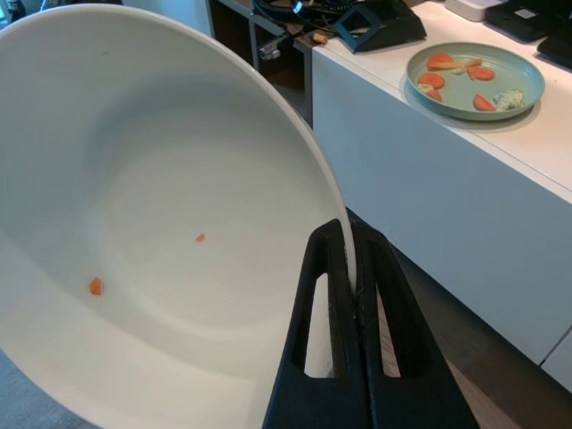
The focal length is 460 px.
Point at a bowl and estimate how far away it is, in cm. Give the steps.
Location: (518, 75)
Edge pixels: (410, 81), (544, 81)
Apparent span = 544 - 410 = 134 px
True span ≈ 18.8 cm
Distance from the camera = focal length * true span / apparent span = 460 * 18.8 / 134 = 64.5 cm
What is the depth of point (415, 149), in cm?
69.8
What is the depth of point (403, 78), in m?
0.705
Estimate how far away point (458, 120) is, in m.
0.635
